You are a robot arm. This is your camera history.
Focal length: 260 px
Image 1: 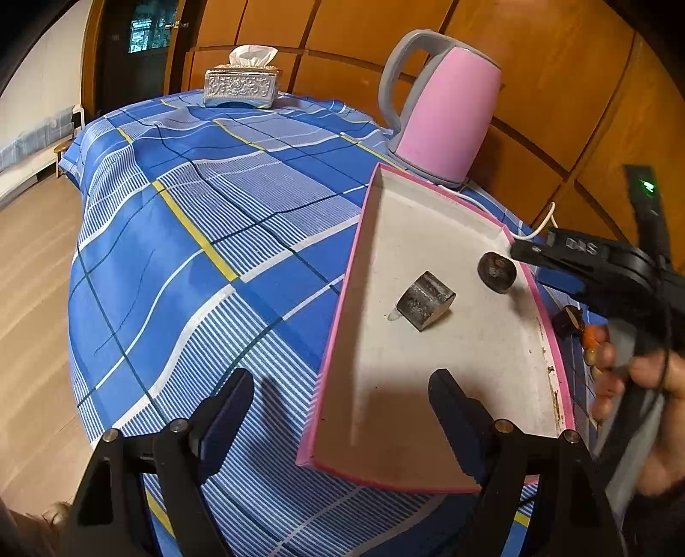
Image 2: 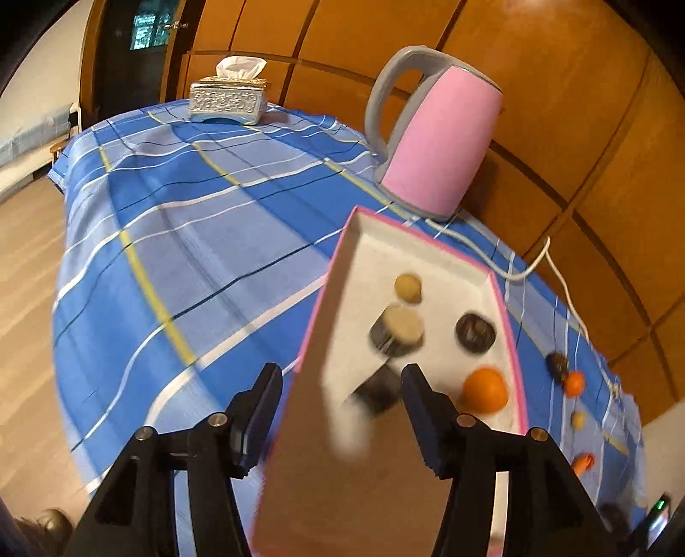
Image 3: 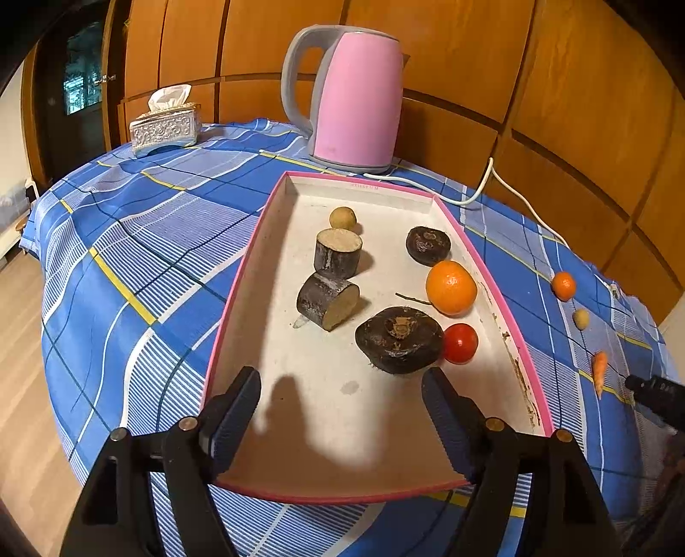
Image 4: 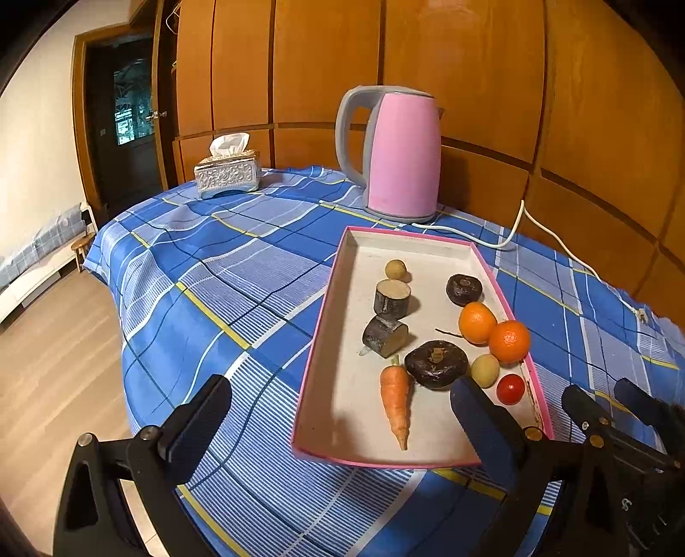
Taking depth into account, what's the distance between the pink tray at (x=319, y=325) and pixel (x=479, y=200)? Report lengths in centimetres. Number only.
50.5
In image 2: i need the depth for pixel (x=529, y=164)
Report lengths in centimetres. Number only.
35.4
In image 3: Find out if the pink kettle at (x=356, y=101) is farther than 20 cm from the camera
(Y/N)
Y.
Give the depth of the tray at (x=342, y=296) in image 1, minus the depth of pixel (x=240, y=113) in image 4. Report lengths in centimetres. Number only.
-60.3
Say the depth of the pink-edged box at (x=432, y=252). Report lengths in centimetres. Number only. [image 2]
28.6
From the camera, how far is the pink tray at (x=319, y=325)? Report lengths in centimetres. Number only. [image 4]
21.4
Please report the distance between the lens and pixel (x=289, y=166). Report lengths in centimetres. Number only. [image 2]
35.6
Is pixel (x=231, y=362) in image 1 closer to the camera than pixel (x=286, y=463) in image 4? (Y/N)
Y.
